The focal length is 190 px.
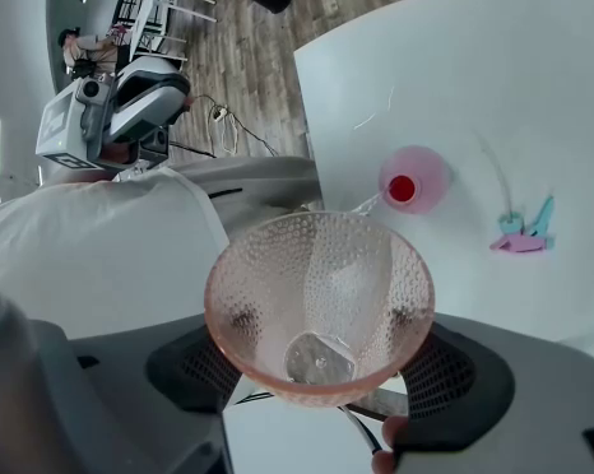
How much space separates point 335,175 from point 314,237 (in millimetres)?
260

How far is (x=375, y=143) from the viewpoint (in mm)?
264

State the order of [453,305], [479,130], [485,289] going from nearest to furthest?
[479,130] → [485,289] → [453,305]

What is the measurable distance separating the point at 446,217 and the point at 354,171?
16.4 cm

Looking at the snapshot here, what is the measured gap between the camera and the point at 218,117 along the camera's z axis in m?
1.68

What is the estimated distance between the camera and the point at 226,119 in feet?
5.33

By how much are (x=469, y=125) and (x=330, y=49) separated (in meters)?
0.26

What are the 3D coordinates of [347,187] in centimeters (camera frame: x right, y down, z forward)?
(8.7, -8.6, 32.3)

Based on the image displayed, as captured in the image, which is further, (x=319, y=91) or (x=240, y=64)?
(x=240, y=64)

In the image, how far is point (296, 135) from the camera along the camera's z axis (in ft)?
4.06

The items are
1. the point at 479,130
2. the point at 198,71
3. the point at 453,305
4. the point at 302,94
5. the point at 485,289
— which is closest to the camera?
the point at 479,130

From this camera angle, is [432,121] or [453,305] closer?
[432,121]

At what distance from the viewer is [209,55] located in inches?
59.65

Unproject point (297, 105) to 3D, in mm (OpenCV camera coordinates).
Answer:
(-16, -890, 1144)

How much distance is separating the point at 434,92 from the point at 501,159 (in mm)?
132

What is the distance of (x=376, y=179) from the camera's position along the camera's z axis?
0.932 ft

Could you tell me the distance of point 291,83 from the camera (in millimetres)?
1109

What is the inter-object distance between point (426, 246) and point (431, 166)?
0.16 meters

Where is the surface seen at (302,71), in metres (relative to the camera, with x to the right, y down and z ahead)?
(0.002, -0.309, 0.291)

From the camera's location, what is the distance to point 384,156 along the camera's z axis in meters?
0.26

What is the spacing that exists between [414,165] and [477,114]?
0.535 feet

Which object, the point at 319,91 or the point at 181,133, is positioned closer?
the point at 319,91

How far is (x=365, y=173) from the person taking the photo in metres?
0.29
